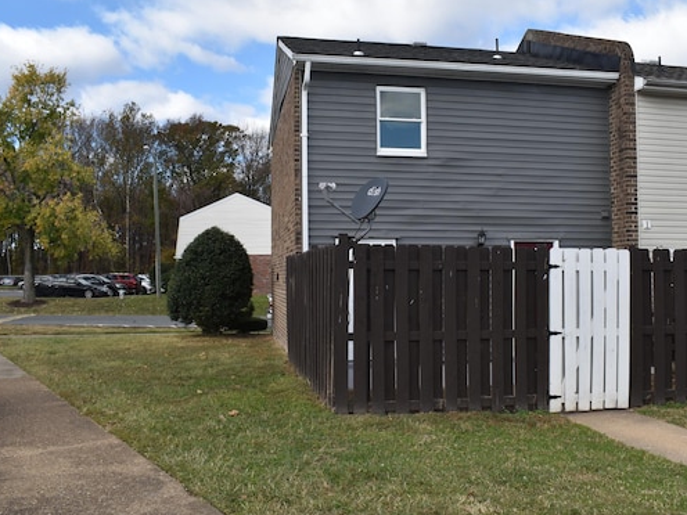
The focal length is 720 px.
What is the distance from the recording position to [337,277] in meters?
7.41

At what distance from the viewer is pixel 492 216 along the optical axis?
42.3ft

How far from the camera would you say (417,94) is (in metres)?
12.7

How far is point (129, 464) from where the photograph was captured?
222 inches

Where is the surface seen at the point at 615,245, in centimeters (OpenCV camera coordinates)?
(508, -22, 1324)

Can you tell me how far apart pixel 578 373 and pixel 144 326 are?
20.7 meters

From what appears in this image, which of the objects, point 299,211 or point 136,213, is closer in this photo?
point 299,211

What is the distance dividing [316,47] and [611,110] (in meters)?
5.61

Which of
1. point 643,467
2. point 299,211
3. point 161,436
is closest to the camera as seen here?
point 643,467

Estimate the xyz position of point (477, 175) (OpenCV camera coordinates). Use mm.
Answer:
(2401, -1480, 12861)

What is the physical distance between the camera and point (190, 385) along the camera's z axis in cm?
947

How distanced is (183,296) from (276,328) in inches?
92.9

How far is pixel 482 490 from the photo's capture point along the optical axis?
475cm

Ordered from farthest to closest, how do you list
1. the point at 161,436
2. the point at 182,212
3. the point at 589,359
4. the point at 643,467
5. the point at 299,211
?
the point at 182,212, the point at 299,211, the point at 589,359, the point at 161,436, the point at 643,467

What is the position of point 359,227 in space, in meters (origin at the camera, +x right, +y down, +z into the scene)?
(0.26, -0.48, 11.71)

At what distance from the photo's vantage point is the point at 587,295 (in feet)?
25.1

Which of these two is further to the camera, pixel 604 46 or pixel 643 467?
pixel 604 46

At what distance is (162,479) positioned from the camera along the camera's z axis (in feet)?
17.1

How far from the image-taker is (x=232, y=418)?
7.22 metres

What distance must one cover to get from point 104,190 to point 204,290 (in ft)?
155

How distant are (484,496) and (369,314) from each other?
2.95 m

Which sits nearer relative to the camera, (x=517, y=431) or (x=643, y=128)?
(x=517, y=431)

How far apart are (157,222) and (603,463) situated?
34.2m
